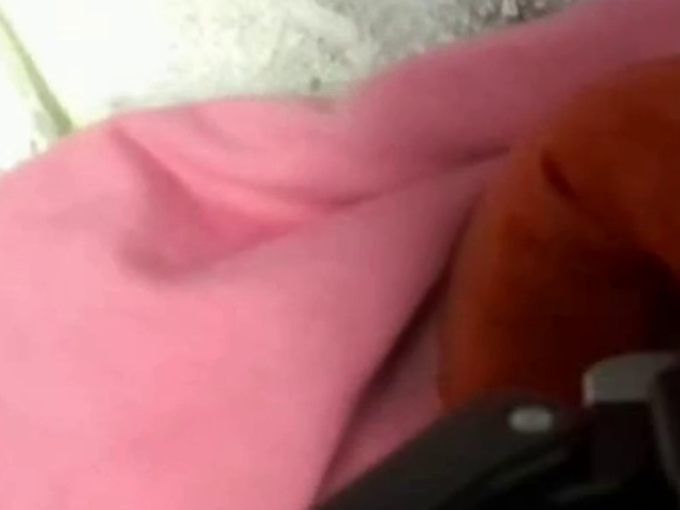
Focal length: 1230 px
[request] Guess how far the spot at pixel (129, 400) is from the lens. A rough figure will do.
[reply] 19 centimetres
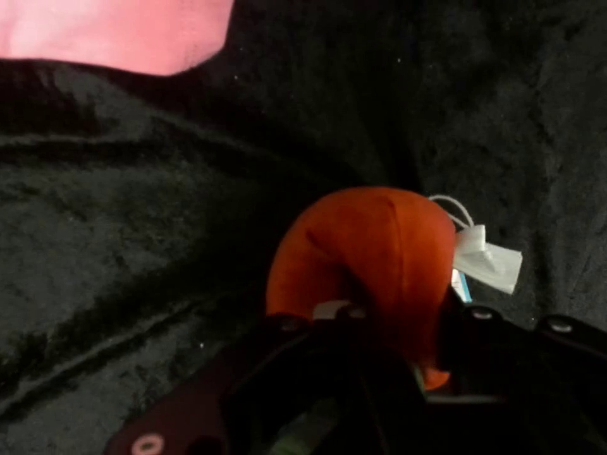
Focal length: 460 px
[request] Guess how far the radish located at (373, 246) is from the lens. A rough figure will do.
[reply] 14 centimetres
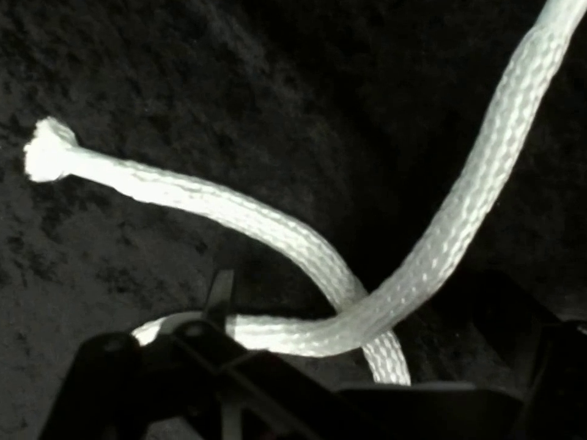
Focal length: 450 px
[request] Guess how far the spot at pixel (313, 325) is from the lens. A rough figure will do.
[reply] 18 centimetres
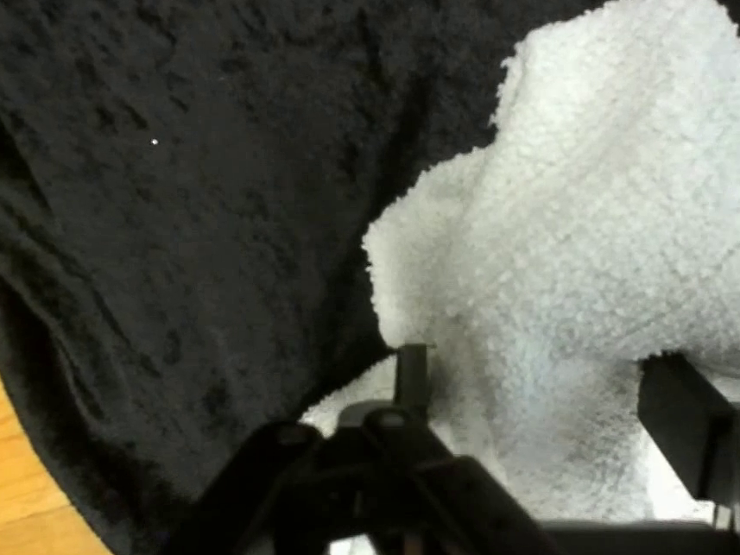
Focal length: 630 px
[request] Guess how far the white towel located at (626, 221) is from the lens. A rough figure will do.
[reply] 13 centimetres
